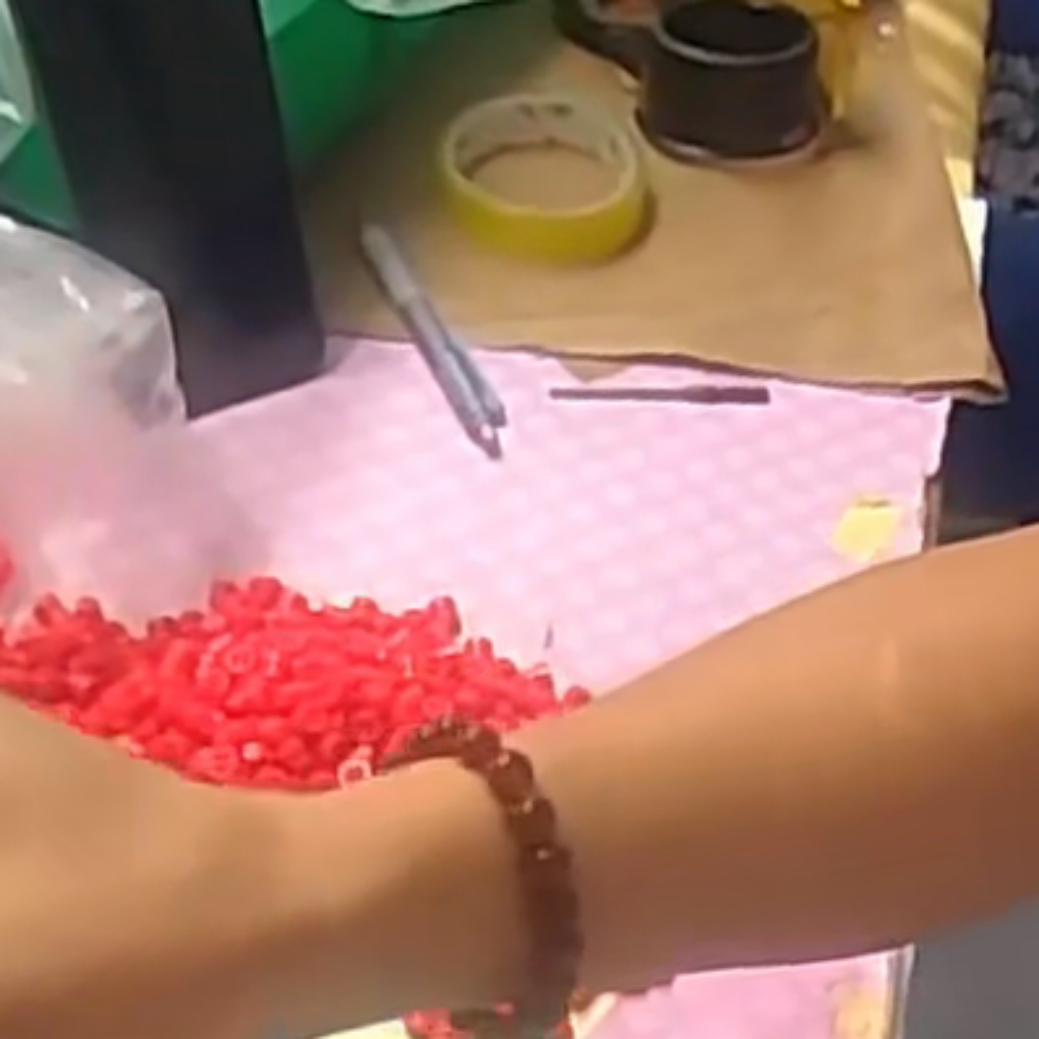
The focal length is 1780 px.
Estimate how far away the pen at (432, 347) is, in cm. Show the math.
Edges: (367, 225), (503, 453)
Actual span across the line of sight ≈ 9.6 cm
Span in the image = √((503 - 367)² + (453 - 225)²) = 265 px
Depth = focal length · actual span / span in the image = 1780 · 9.6 / 265 = 64.5 cm
